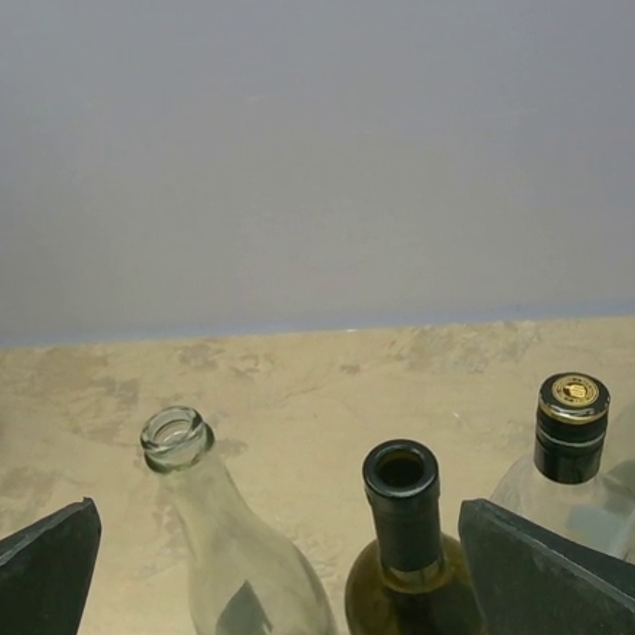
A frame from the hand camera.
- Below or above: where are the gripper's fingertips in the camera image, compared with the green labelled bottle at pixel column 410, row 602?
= above
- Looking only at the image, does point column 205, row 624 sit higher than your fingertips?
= no
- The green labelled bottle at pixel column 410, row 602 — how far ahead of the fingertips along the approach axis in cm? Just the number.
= 5.0
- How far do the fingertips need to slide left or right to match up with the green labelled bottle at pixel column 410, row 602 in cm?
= 5.8 right
